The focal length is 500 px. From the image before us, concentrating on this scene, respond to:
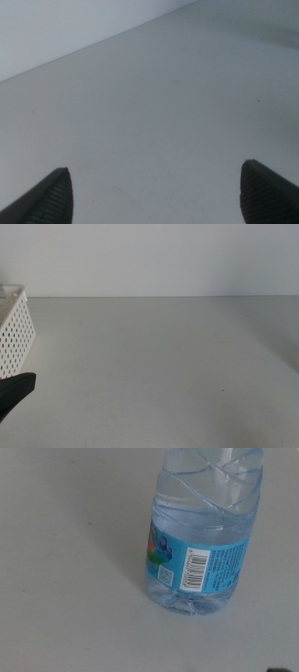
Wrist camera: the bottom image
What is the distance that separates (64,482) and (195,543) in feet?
0.772

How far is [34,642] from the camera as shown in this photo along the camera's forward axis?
0.309 m

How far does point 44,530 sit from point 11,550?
0.041 meters

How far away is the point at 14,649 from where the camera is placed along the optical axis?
302 millimetres

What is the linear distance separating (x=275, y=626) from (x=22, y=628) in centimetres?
17.1

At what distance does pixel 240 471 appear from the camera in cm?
28.9

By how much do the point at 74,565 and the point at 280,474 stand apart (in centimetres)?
28.7

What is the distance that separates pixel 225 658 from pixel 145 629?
54 mm

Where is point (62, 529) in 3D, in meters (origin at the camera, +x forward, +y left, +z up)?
(0.427, 0.075, 0.027)

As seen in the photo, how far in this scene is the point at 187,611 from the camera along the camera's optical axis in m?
0.341

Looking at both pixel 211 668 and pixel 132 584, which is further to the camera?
pixel 132 584

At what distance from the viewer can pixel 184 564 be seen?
315mm

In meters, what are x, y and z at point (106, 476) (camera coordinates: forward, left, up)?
(0.523, 0.045, 0.088)

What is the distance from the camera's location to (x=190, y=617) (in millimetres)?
350

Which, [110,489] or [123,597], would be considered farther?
[110,489]

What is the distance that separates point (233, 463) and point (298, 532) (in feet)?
0.660

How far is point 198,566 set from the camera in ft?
1.031

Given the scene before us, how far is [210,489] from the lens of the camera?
0.291m

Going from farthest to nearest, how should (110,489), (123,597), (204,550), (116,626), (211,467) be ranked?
(110,489), (123,597), (116,626), (204,550), (211,467)

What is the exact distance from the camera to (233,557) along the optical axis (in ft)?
1.043

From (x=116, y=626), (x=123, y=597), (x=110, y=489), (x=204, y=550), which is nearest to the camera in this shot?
(x=204, y=550)

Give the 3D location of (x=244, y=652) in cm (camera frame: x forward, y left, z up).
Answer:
(32.9, -5.9, -5.9)

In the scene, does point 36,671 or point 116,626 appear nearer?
point 36,671
